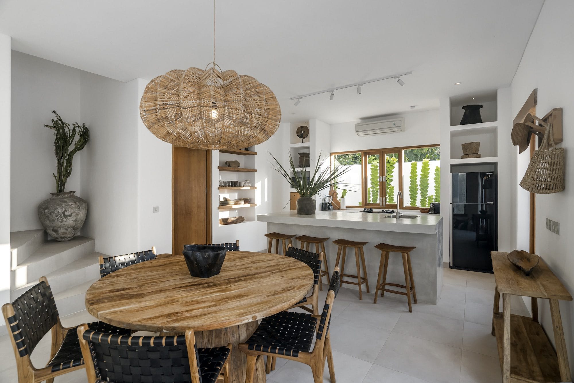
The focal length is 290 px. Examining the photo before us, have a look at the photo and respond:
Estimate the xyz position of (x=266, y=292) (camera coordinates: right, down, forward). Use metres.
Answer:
(-0.11, 0.53, 1.57)

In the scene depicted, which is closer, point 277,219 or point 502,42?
point 502,42

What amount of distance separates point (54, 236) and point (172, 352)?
160 inches

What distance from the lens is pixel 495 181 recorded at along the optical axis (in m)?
4.33

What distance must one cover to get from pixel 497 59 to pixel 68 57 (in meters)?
4.68

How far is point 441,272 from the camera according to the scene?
3.66m

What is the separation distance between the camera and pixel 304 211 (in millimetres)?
4051

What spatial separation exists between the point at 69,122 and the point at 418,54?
4939 mm

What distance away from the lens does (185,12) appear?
2354mm

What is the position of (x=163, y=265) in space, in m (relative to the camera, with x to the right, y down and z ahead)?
(-0.90, 0.54, 2.15)

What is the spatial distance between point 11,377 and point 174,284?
58.3 inches

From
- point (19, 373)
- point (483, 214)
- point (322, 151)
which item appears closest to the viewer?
point (19, 373)

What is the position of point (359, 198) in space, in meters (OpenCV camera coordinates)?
(1.56, 0.15, 6.33)

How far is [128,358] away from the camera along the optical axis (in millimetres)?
1080

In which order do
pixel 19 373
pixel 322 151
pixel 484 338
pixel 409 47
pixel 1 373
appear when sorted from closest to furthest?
1. pixel 19 373
2. pixel 1 373
3. pixel 484 338
4. pixel 409 47
5. pixel 322 151

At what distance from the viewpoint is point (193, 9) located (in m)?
2.32

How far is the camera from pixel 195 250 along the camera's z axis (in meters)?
1.93

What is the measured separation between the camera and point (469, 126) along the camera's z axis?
177 inches

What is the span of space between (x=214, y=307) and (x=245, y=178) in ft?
15.6

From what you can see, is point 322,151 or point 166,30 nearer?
point 166,30

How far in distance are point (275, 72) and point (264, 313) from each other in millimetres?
3071

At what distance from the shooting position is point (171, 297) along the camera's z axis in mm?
1502

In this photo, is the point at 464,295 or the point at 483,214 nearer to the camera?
the point at 464,295
